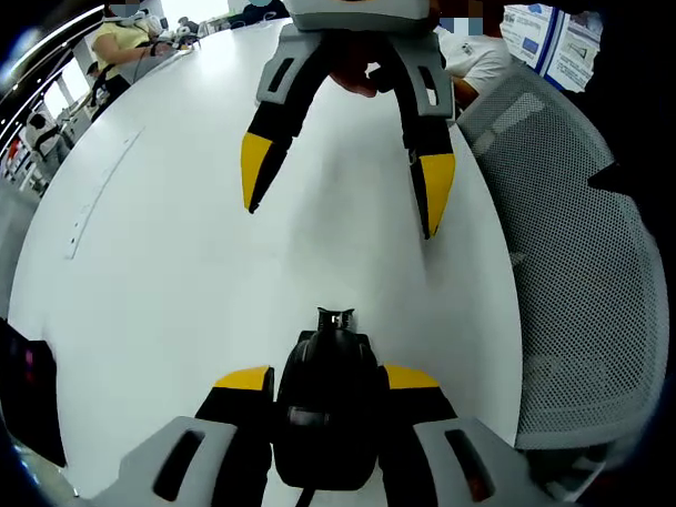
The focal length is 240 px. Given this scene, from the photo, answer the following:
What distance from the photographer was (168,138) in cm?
28.8

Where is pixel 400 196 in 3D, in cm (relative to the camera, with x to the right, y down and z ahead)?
(6.3, -5.7, 22.6)

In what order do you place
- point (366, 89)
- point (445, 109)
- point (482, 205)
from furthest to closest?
point (482, 205) > point (366, 89) > point (445, 109)

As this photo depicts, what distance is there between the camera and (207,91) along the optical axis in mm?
362

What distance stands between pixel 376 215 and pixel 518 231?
0.178 meters

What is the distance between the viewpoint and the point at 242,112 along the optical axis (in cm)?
30.1

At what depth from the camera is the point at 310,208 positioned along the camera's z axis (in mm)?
217

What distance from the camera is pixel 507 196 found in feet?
0.759

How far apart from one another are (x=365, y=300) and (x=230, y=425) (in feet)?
0.463

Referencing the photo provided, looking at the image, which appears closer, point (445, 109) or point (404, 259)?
point (445, 109)

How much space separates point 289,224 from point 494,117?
1.013 ft

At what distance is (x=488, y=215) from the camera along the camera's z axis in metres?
0.223

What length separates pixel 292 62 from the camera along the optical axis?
0.104 meters

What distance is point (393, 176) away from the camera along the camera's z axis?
23.7cm

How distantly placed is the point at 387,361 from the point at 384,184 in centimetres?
16.8

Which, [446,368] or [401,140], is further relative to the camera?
[401,140]

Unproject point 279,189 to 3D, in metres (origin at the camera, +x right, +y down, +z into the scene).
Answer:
(-0.059, -0.066, 0.227)

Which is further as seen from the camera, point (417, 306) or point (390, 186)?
point (390, 186)

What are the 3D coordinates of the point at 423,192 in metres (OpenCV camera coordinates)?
(0.051, -0.036, 0.129)

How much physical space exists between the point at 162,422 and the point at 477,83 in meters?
1.014

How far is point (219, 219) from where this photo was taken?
0.211 m

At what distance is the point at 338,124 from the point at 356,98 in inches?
3.63

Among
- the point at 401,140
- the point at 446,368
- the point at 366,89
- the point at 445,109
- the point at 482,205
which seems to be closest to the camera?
the point at 445,109
